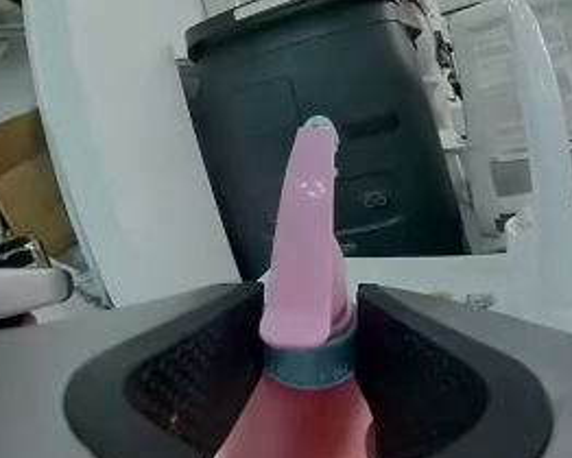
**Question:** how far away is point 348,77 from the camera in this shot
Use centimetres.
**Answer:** 61.0 centimetres

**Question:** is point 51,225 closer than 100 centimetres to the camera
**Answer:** nope

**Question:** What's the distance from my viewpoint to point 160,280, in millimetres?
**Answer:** 680 millimetres

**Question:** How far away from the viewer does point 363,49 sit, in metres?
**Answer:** 0.583 metres

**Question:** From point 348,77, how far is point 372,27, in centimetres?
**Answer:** 11.9 centimetres

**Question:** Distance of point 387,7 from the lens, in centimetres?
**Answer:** 55.8 centimetres

